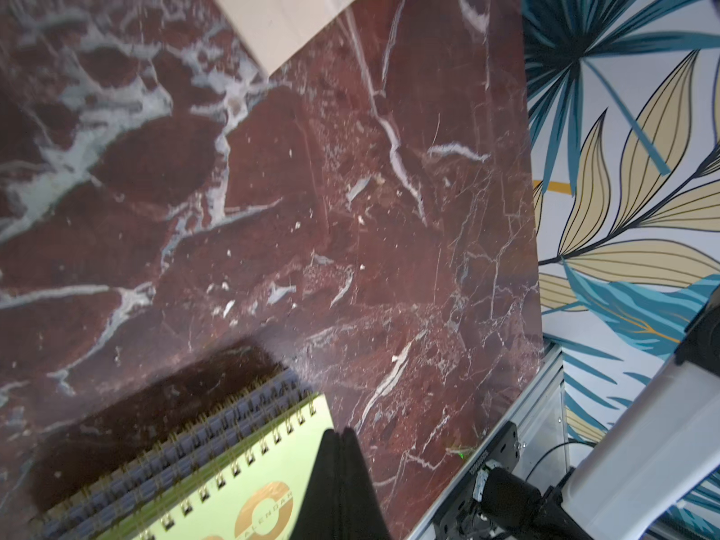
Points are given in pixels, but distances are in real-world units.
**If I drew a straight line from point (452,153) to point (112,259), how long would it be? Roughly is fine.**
Around 34 cm

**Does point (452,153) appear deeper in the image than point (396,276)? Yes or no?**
Yes

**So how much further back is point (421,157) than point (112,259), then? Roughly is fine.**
Around 17 cm

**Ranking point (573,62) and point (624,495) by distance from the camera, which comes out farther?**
Point (573,62)

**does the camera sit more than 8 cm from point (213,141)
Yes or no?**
Yes

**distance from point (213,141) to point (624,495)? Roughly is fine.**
Around 43 cm

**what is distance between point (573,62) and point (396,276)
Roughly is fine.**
Around 45 cm

